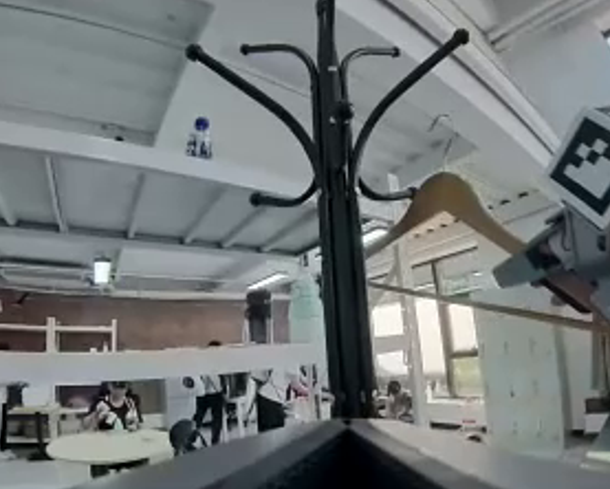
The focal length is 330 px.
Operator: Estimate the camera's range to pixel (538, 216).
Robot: approx. 3.19 m
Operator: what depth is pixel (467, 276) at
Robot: approx. 4.11 m
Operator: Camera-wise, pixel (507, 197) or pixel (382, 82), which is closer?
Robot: pixel (382, 82)
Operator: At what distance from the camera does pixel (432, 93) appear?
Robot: approx. 1.52 m
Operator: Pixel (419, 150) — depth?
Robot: approx. 2.50 m
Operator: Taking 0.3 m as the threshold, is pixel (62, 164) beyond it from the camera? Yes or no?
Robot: yes
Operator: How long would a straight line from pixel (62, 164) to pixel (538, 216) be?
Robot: approx. 4.04 m
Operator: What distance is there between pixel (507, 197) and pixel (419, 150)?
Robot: approx. 1.71 m
